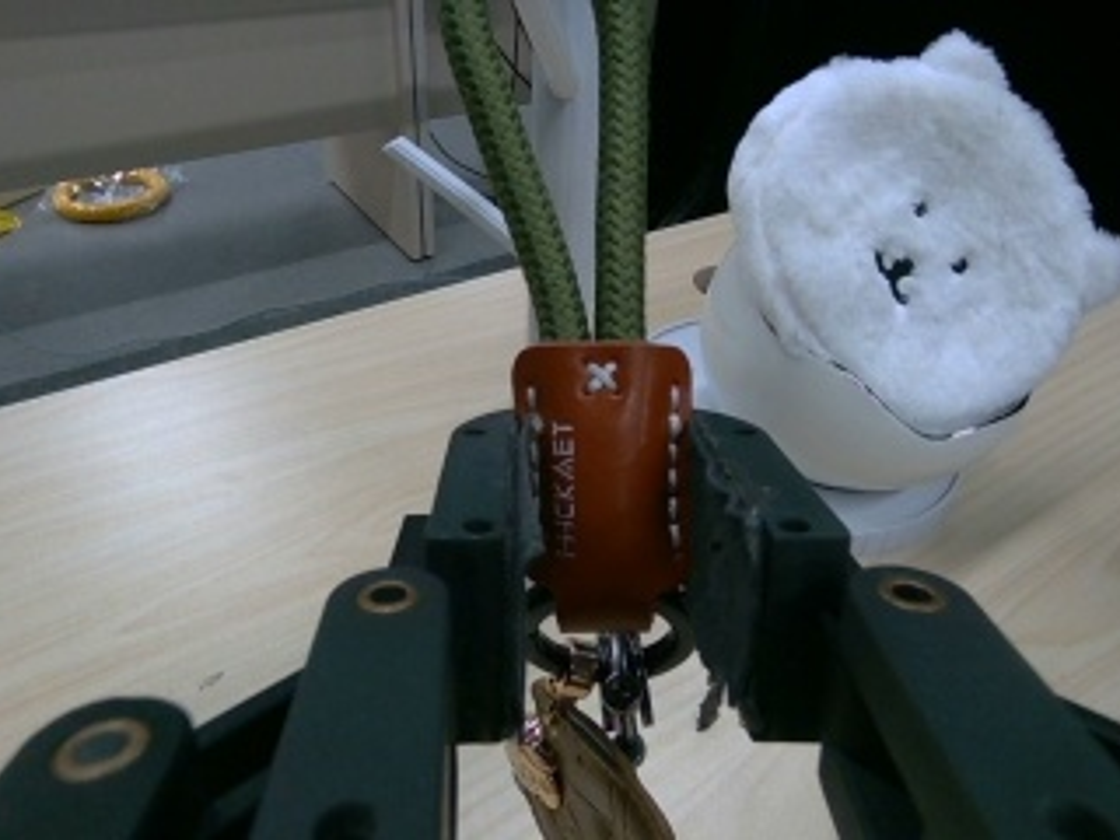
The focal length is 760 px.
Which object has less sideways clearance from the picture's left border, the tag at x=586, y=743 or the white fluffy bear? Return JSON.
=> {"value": "the tag"}
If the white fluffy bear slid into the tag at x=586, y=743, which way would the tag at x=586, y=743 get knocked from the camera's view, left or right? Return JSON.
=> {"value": "left"}
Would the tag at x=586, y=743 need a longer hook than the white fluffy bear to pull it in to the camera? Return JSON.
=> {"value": "no"}
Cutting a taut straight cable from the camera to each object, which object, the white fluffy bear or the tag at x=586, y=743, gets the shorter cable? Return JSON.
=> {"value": "the tag"}
